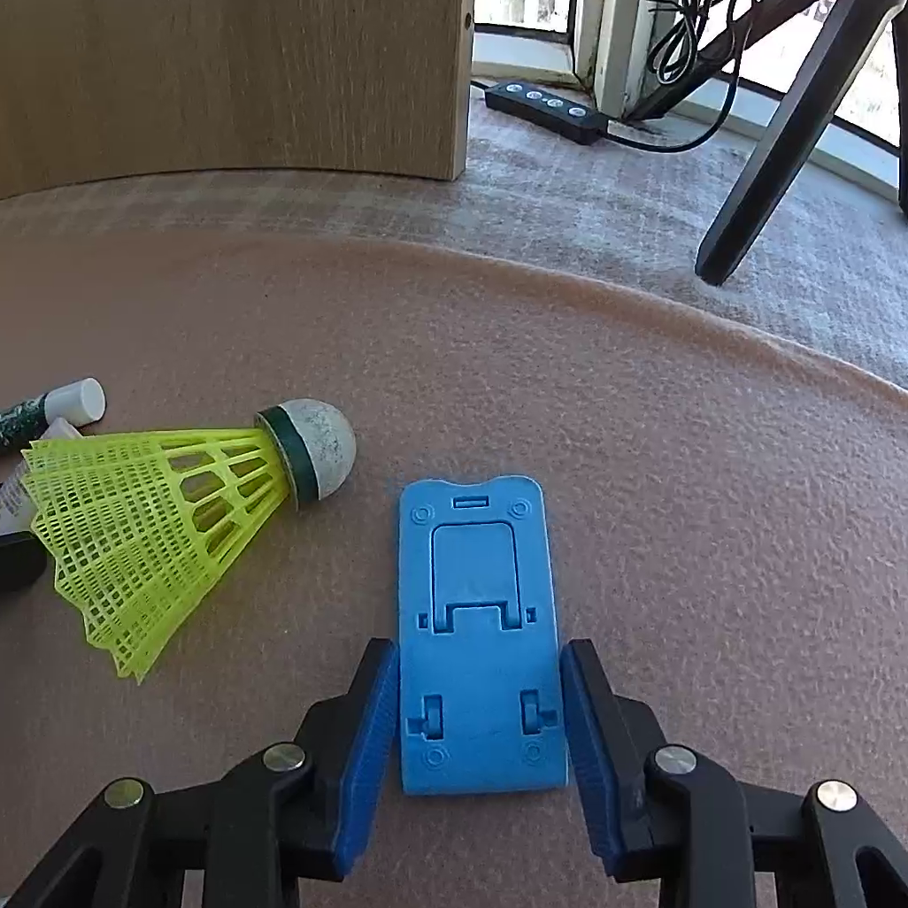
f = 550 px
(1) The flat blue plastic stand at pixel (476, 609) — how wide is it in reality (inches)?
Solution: Something like 1.5 in.
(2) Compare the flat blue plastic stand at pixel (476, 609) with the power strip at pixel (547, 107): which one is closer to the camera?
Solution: The flat blue plastic stand, it seems.
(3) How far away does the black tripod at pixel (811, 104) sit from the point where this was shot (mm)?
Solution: Close to 124 mm.
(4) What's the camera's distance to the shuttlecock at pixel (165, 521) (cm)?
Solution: 10.0 cm or so.
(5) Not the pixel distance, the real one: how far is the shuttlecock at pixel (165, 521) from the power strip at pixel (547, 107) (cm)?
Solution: Best guess: 25.9 cm.
